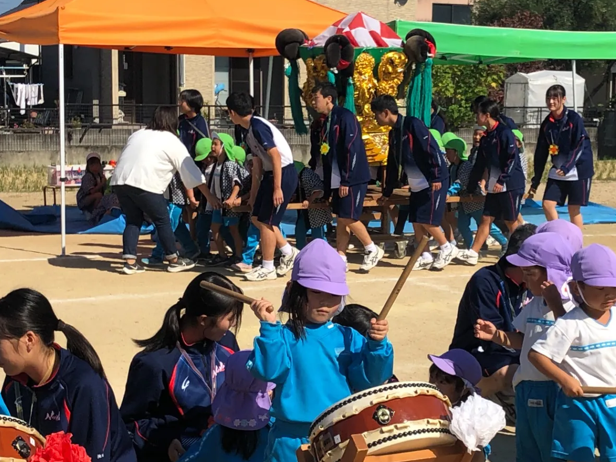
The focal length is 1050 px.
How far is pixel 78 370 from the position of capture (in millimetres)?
3528

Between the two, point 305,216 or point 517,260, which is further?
point 305,216

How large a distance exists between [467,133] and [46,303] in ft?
75.9

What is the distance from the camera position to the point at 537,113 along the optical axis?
2925 centimetres

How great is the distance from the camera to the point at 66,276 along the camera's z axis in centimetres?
985

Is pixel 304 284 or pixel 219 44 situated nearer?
pixel 304 284

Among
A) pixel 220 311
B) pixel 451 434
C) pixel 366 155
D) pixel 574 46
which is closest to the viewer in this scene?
pixel 451 434

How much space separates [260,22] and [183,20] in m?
1.10

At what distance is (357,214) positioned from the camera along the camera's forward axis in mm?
10211

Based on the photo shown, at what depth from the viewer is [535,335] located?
4.16 meters

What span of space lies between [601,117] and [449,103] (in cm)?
423

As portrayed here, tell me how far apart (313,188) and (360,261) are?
35.7 inches

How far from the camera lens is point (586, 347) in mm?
3967

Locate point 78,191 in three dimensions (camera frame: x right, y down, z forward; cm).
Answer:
(-300, -52, 1393)

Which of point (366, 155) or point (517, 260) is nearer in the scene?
point (517, 260)

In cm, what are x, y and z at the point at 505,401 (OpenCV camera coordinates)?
(99, 85, 524)

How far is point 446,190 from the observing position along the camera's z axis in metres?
10.2

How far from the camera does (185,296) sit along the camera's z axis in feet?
13.4

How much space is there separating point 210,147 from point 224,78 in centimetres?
2008

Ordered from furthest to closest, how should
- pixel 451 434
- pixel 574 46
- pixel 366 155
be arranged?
1. pixel 574 46
2. pixel 366 155
3. pixel 451 434

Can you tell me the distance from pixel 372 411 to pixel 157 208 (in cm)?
723

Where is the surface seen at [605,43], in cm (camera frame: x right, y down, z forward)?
(354, -223, 1246)

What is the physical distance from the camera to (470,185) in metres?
10.8
